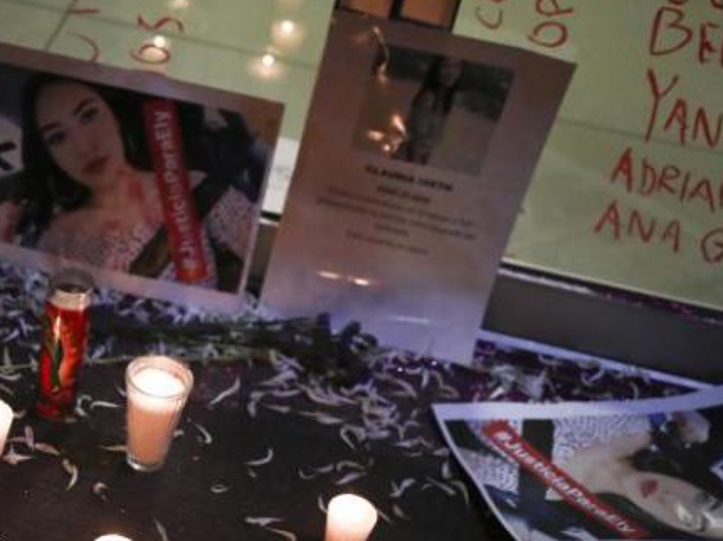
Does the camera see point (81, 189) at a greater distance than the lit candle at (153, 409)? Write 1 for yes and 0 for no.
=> 1
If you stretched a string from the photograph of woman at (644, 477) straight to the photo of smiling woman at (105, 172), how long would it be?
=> Approx. 48 centimetres
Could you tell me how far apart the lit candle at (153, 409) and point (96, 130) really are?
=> Approx. 26 centimetres
